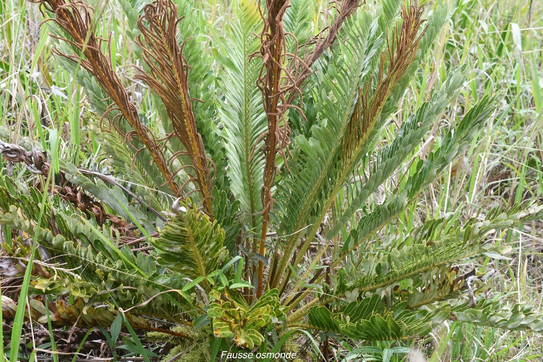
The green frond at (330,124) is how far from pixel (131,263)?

The distance is about 0.51 metres.

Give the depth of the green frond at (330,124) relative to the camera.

Close to 1.61 metres.

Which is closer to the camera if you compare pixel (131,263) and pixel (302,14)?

Pixel (131,263) is the nearer one.

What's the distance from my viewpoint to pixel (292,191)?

Estimated at 1.70 metres.

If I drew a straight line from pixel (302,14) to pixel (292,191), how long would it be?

Around 0.43 metres, point to point.

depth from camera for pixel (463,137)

It's roughly 1.65 metres from the lens.

